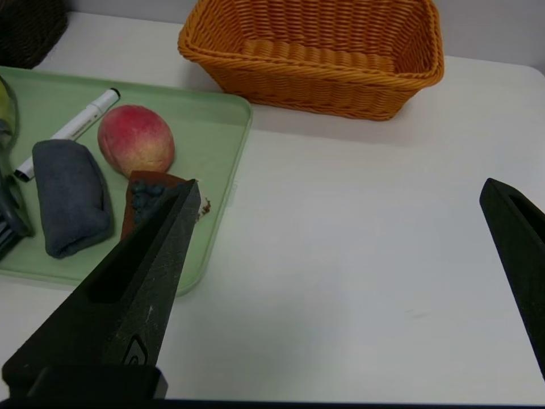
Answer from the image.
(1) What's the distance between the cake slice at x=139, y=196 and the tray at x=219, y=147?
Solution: 12.4 centimeters
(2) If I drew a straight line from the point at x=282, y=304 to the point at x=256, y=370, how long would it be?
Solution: 5.7 centimeters
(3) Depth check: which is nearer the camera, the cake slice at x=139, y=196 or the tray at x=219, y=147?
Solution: the cake slice
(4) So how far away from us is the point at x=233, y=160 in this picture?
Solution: 41.8 centimeters
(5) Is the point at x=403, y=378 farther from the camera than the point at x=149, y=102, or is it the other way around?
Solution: the point at x=149, y=102
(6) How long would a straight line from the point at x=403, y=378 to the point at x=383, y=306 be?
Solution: 6.1 centimeters
